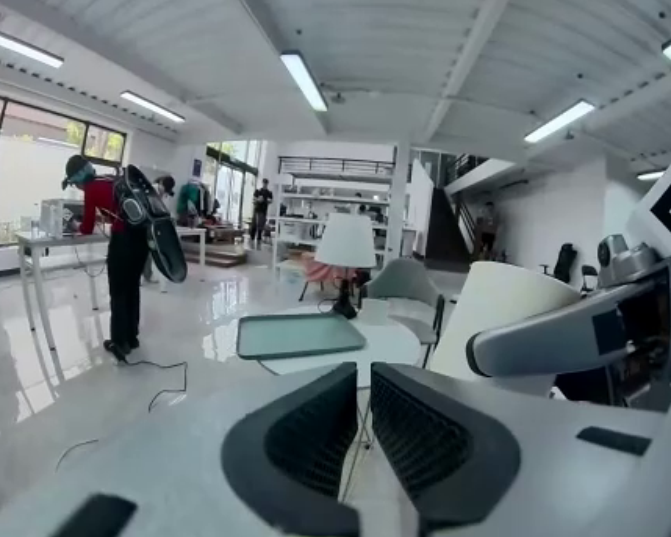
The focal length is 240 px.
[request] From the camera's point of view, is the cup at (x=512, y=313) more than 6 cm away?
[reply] Yep
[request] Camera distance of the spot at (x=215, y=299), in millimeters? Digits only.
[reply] 2597
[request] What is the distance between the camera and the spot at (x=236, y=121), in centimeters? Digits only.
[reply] 389.1
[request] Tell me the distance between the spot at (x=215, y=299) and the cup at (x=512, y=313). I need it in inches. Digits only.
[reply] 114.6
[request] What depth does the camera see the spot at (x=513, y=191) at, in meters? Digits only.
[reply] 4.763
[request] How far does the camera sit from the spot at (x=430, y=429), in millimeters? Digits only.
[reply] 67
